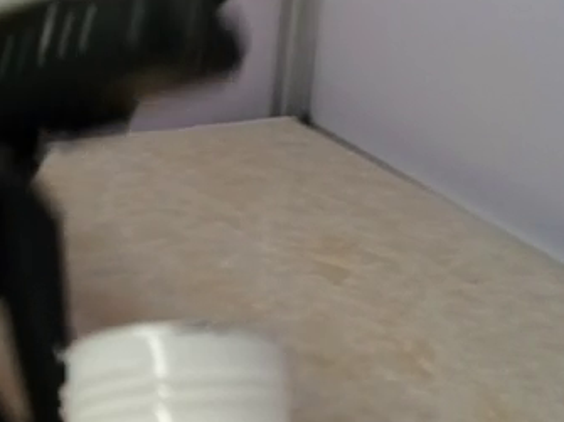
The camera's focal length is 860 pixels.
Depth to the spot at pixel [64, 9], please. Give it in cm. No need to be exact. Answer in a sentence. Seen from the camera, the spot at pixel [64, 9] lies at a depth of 16 cm.
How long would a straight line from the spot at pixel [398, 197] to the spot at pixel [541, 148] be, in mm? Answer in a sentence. Measured in 3D, the distance from the spot at pixel [398, 197] to the spot at pixel [541, 148] is 138 mm.
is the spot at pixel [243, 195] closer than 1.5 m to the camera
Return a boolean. True
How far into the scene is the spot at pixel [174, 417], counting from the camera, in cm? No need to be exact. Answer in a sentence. The spot at pixel [174, 417] lies at roughly 8 cm from the camera.
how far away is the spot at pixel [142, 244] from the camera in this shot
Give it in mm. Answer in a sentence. The depth of the spot at pixel [142, 244] is 655 mm.
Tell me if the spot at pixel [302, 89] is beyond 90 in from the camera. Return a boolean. False
